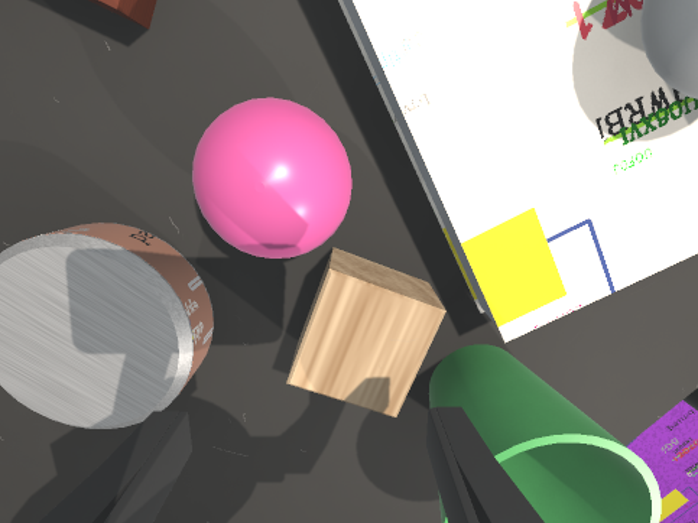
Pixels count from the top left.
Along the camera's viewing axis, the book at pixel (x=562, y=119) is 14.7 centimeters out.
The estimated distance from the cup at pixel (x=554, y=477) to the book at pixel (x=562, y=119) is 14.4 centimeters.
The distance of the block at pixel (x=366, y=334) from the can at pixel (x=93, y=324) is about 10.6 centimeters.
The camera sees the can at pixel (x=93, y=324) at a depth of 16.5 centimeters.
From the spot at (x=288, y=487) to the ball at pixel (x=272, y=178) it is 17.8 centimeters.
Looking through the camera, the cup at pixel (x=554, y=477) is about 16.9 centimeters away.
